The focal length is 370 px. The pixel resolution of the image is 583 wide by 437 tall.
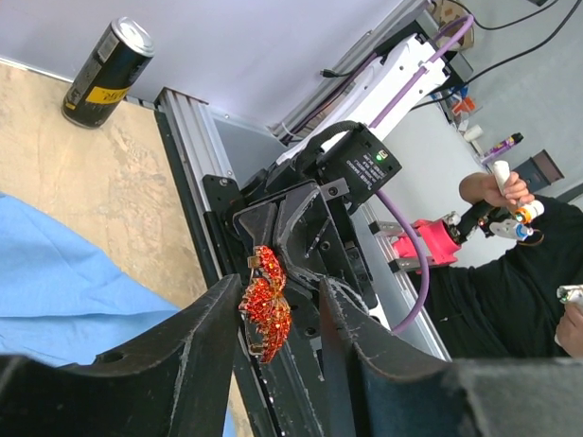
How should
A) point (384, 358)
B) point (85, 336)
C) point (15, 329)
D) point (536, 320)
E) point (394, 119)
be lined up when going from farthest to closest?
1. point (536, 320)
2. point (394, 119)
3. point (85, 336)
4. point (15, 329)
5. point (384, 358)

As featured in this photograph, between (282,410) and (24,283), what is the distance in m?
0.331

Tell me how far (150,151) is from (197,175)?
80mm

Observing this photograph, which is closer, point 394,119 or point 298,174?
point 298,174

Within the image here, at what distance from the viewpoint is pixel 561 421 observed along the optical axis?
0.029 meters

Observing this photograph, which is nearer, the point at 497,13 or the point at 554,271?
the point at 554,271

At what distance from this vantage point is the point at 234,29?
62.8 centimetres

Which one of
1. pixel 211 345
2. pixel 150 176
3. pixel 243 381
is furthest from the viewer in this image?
pixel 150 176

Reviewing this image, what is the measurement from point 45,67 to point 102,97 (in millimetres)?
144

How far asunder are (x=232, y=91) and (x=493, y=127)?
7.417 feet

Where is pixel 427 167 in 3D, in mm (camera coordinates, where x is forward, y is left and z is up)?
(2347, -871, 324)

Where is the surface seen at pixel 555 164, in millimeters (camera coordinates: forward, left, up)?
(2030, -1487, 307)

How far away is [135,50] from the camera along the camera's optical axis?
44.2 cm

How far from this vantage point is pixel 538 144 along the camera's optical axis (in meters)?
2.231

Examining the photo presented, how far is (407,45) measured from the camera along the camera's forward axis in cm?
40.9

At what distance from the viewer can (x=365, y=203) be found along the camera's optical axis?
40.22 inches

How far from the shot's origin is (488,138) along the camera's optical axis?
2.431 metres

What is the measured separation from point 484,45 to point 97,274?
9.707 ft

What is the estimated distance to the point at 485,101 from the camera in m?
2.500

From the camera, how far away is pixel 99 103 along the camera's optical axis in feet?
1.586

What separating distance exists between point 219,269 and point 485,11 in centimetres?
289.3

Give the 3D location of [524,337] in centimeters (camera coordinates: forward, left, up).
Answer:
(102.1, -66.3, -33.8)

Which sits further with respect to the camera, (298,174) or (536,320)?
(536,320)
